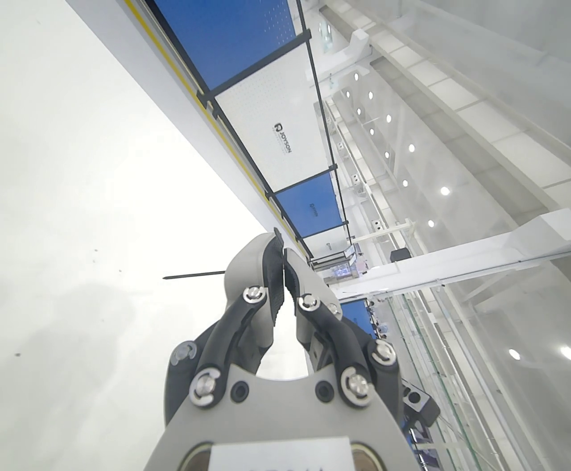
- Compute the norm of the vector from the point at (137, 77) to the point at (477, 307). [meters]
= 6.4
- Could you figure out which of the point at (477, 307) and the point at (137, 77) is farther away?
= point at (477, 307)
- Find the depth of the point at (366, 136). [meters]
= 6.4
